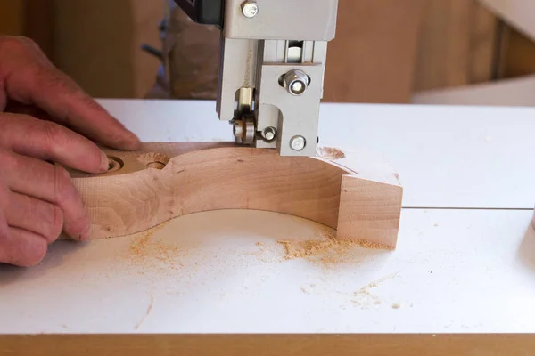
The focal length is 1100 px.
How far does the curved wooden workpiece lie from the point of view of this shot? Roughly is fine. Reply in plain English. Answer: I'd say 0.69 m.
